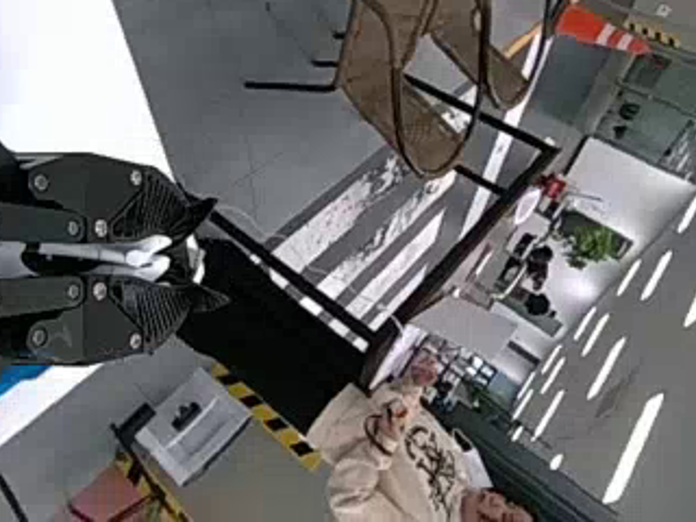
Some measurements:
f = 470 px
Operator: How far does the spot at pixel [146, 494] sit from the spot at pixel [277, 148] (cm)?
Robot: 168.4 centimetres
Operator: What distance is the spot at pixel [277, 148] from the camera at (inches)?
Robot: 79.4 inches
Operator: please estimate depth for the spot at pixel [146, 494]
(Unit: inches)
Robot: 84.3 inches
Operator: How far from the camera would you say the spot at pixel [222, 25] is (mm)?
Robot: 1443 millimetres
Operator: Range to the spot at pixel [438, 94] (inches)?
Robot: 82.5 inches
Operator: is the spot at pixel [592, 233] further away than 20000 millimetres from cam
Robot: no
